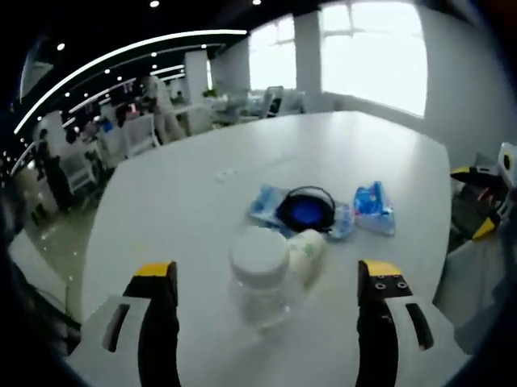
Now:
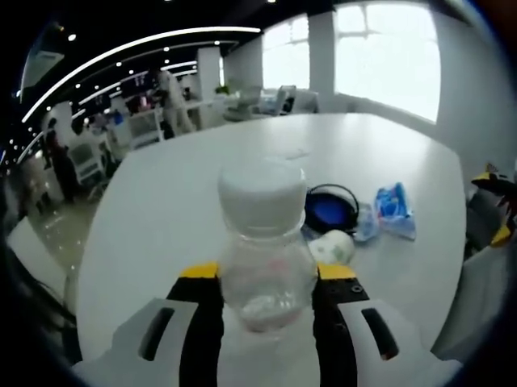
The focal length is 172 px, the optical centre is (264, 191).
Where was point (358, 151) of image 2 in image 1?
[340, 151]
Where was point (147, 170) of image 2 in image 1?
[140, 179]
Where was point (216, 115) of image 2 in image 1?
[204, 119]
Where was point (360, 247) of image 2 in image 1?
[336, 243]
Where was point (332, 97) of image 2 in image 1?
[318, 95]
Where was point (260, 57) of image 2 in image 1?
[247, 59]
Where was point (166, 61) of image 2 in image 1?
[154, 66]
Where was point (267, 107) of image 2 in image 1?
[255, 109]
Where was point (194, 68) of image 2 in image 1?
[181, 72]
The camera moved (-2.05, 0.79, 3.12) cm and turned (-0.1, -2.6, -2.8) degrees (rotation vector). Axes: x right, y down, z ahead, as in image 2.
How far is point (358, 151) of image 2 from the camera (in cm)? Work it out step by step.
In image 1: (340, 151)
Lens distortion: too large to triangulate
Depth by eye ≈ 57.4 cm
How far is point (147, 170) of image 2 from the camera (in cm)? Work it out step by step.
In image 1: (140, 179)
Lens distortion: too large to triangulate
Depth by eye ≈ 51.0 cm
